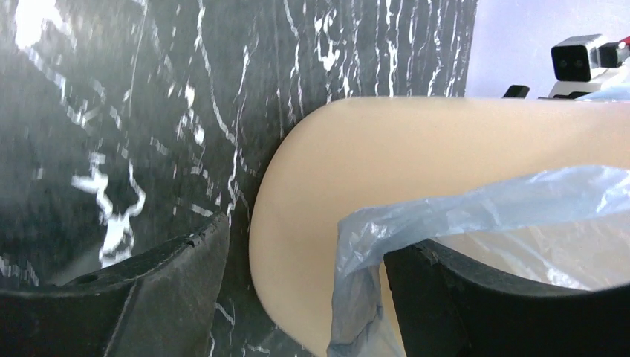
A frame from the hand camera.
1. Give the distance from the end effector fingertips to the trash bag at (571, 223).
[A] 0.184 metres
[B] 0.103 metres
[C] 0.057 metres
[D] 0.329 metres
[B] 0.103 metres
